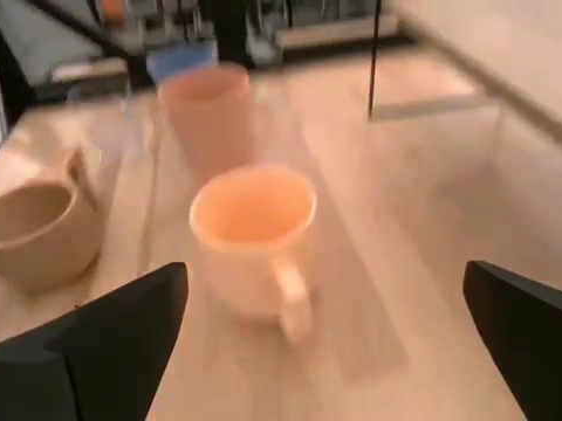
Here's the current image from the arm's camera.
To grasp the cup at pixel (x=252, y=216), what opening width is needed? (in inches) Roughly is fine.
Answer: 3 in.
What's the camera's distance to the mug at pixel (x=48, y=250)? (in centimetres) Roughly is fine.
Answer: 30 cm.
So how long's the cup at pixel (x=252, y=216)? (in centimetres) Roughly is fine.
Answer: 11 cm.
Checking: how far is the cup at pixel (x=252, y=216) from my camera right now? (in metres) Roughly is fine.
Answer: 0.30 m.
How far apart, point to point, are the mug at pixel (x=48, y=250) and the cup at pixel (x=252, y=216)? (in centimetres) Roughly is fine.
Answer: 16 cm.
